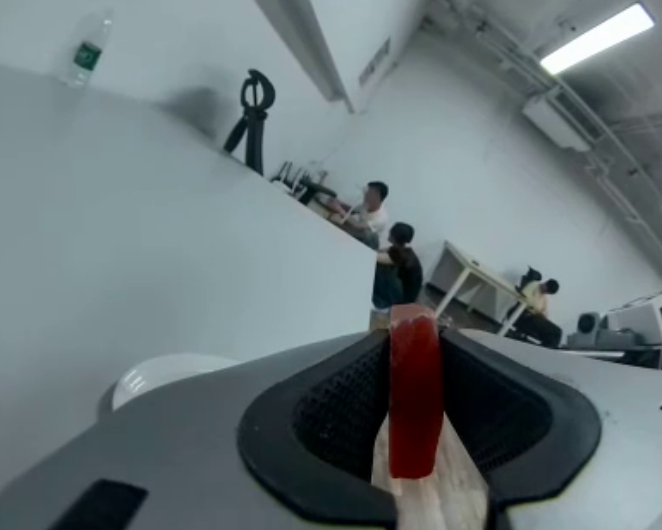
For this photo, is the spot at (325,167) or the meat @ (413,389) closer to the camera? meat @ (413,389)
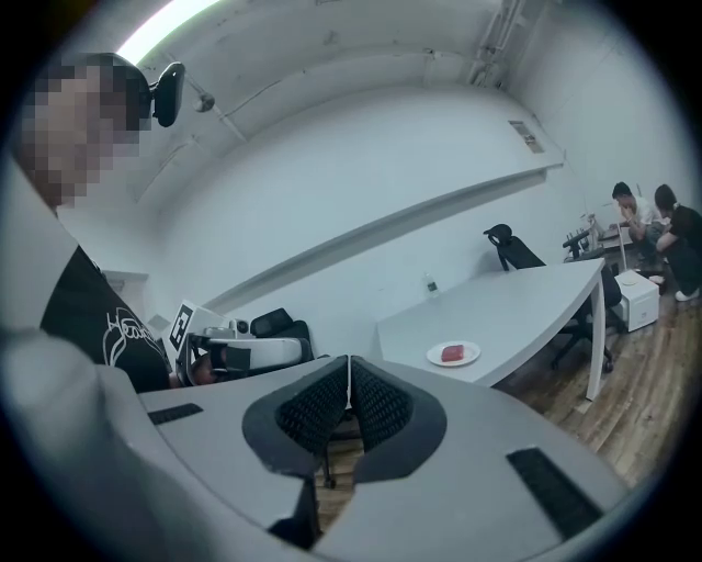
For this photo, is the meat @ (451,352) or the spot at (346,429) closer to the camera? meat @ (451,352)
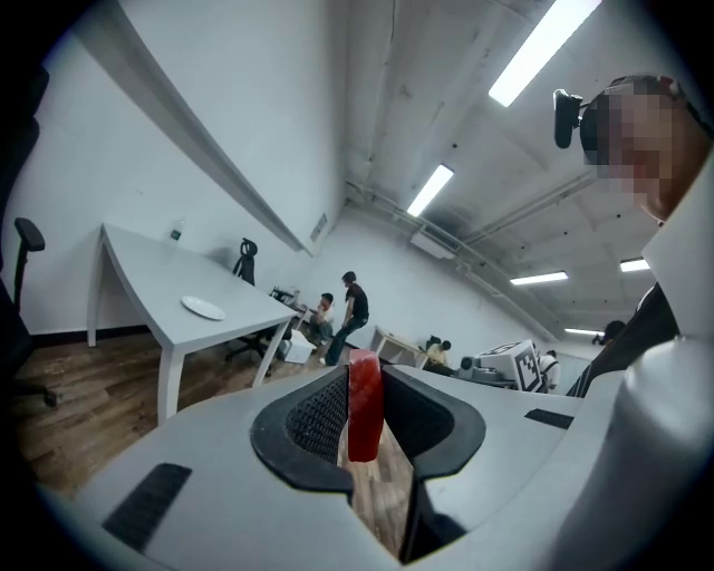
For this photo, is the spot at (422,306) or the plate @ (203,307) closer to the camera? plate @ (203,307)
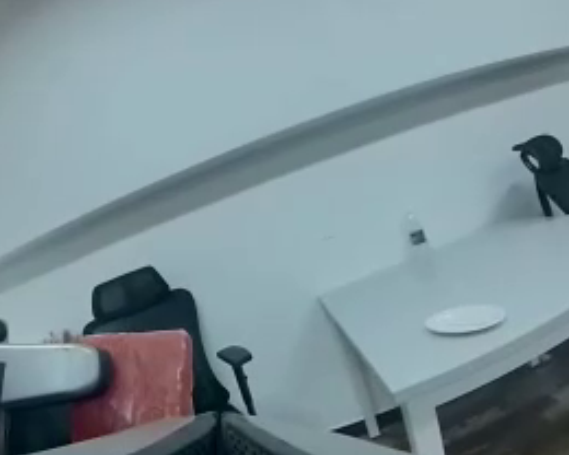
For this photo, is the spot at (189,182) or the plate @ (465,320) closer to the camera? plate @ (465,320)
